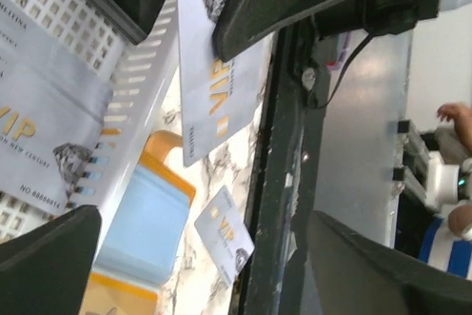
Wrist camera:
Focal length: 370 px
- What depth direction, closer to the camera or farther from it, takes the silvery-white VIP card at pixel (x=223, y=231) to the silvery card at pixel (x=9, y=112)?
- Closer.
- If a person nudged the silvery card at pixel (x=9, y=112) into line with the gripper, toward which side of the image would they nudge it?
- Right.
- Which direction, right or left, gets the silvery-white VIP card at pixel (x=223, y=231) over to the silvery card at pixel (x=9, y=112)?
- Left.
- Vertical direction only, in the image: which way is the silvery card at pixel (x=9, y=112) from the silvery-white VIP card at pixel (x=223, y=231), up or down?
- Up.
